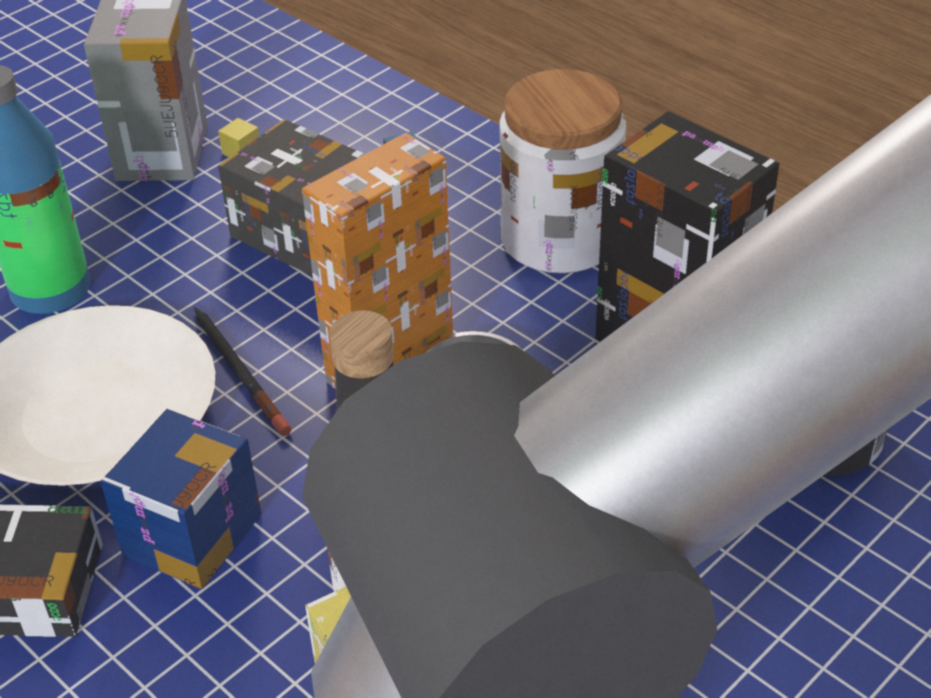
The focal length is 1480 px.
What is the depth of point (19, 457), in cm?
95.9
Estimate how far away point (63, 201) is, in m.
1.04
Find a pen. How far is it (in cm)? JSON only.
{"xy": [243, 373], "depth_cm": 101.4}
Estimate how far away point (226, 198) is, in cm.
111.0
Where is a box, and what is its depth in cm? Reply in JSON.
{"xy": [147, 88], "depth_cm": 113.2}
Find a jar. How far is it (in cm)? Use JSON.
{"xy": [556, 167], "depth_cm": 102.3}
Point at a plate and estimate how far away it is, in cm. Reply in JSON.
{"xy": [94, 389], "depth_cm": 101.3}
